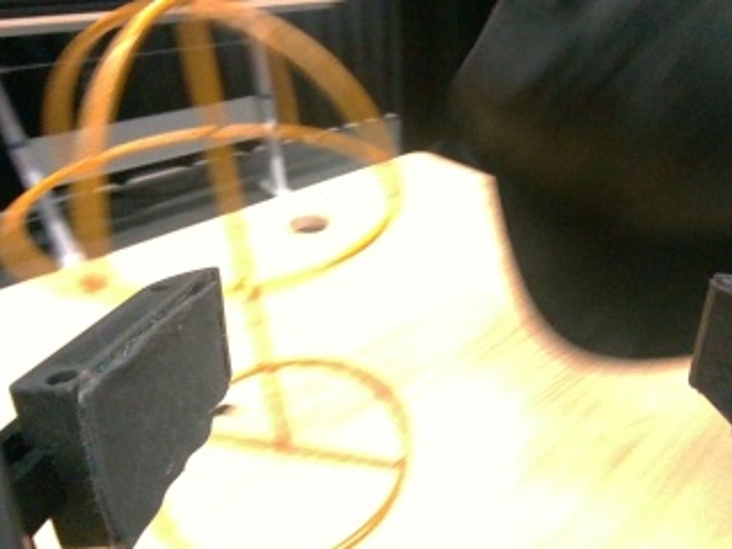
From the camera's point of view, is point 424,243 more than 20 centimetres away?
Yes
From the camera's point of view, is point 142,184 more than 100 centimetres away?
Yes
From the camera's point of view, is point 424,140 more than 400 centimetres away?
No
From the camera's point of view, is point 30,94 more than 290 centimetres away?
No
